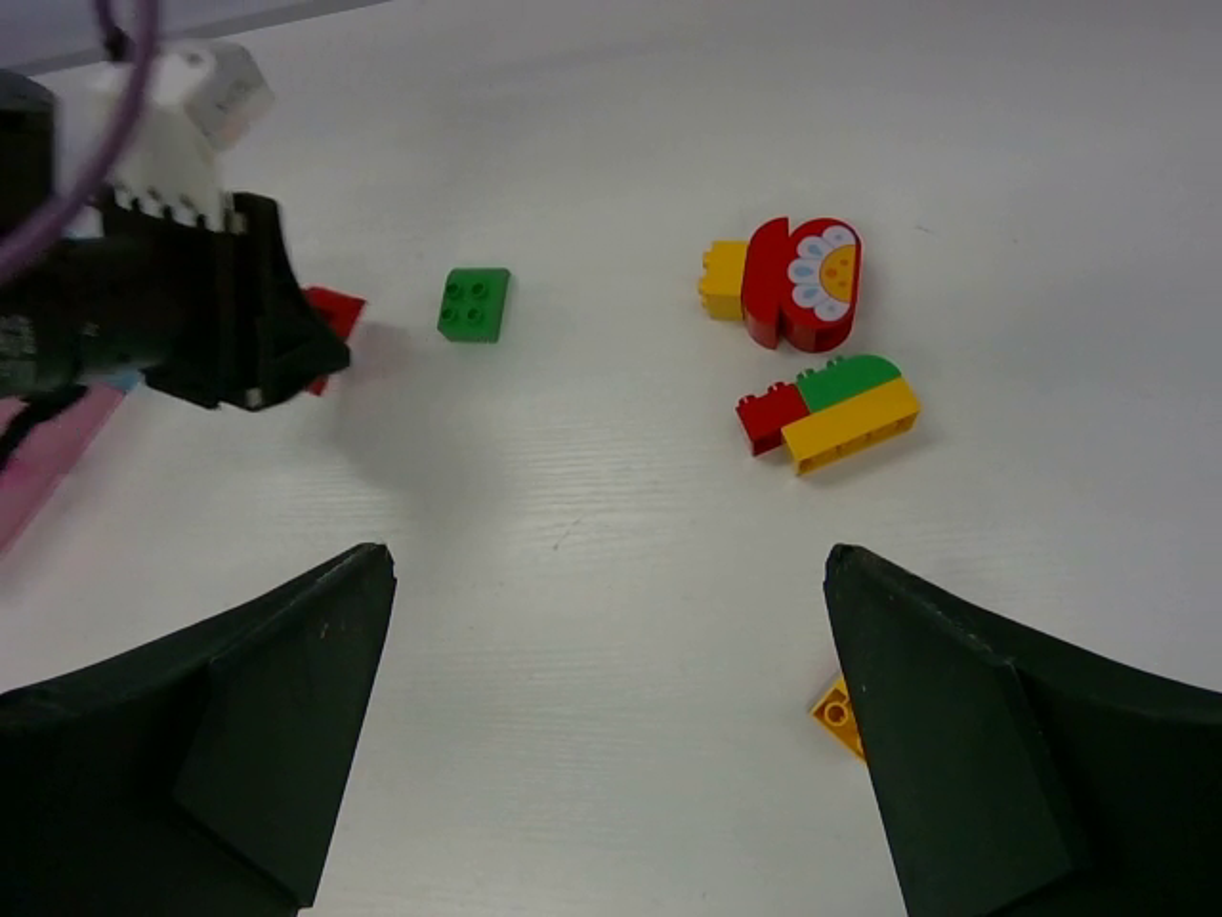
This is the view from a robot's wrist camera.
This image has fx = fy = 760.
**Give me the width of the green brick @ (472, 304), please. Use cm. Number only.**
3.6

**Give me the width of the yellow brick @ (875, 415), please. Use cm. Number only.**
2.5

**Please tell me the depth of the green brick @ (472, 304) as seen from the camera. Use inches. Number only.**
17.4

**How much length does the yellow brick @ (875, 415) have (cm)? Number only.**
6.3

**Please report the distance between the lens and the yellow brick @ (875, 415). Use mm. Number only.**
357

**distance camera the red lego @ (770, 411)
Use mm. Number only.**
369

